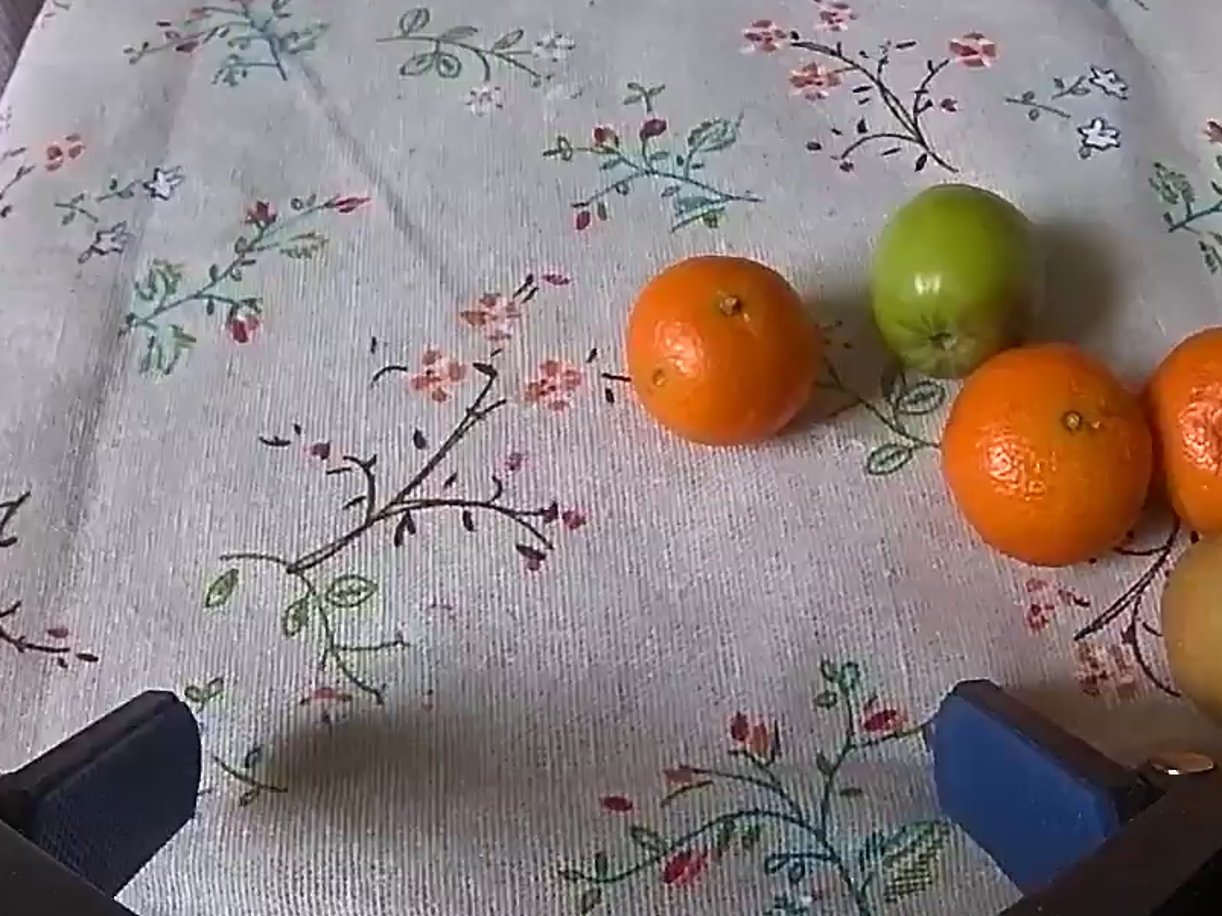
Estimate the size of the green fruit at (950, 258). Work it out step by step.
Physical span ≈ 3.2 cm
Edges: (950, 186), (950, 381)
Span in pixels = 381 - 186 = 195 px
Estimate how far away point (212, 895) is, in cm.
15.0
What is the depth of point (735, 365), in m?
0.168
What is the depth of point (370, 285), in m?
0.211
